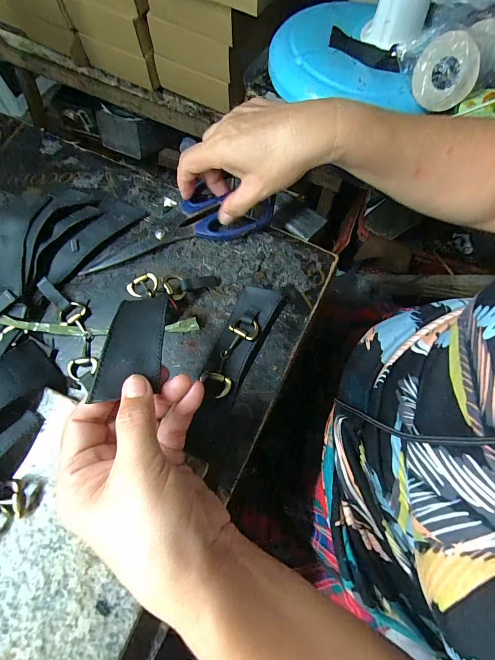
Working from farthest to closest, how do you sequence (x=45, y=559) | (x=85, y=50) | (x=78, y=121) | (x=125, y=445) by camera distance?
(x=78, y=121) > (x=85, y=50) > (x=45, y=559) > (x=125, y=445)

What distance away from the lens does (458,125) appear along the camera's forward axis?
25.7 cm

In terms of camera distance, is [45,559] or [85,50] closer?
[45,559]

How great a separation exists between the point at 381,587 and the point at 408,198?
1.147ft

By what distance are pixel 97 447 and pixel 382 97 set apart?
0.578 meters

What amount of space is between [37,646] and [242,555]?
0.138 m

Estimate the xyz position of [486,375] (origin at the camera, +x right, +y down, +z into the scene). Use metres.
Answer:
(0.151, 0.029, 0.199)

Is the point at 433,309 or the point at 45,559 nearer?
the point at 45,559

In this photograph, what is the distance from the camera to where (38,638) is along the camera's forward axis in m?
0.192

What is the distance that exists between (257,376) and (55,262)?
0.702ft

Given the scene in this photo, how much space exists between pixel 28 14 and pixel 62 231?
938mm

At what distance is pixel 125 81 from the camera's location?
0.839 meters

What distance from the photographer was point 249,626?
0.504ft

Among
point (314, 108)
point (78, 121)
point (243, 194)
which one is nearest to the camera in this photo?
point (314, 108)

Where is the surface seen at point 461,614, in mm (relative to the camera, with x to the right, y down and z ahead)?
(110, 146, 165)

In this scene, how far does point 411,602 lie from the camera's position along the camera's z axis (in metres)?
0.267

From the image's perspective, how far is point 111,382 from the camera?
19.1 cm

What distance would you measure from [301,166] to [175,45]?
2.251 feet

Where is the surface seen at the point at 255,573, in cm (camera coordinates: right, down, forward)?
(0.5, 12.9, 17.0)

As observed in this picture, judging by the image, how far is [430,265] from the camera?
2.792ft

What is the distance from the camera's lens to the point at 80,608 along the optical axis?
0.646ft

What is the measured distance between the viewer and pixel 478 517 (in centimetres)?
17.6

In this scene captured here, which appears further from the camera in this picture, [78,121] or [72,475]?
[78,121]
